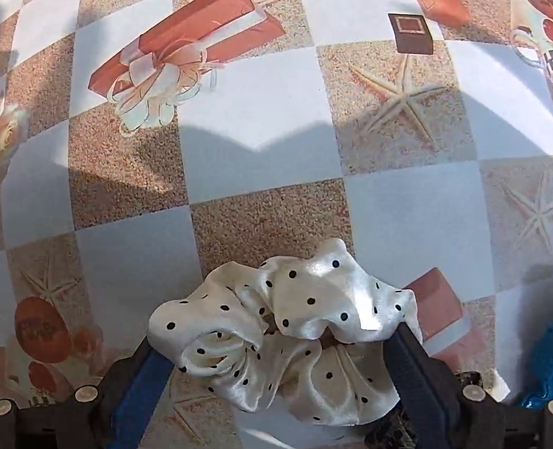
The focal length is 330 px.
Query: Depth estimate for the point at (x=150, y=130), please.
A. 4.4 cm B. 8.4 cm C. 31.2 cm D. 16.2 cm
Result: D.
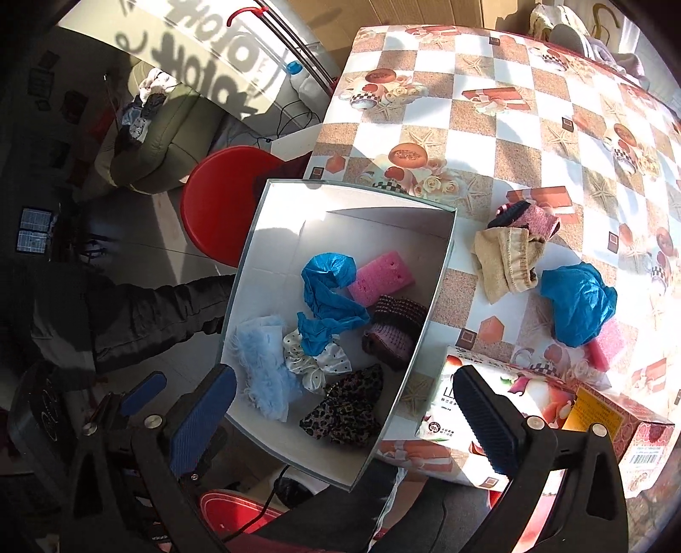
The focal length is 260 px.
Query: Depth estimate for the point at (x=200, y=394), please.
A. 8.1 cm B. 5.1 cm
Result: A.
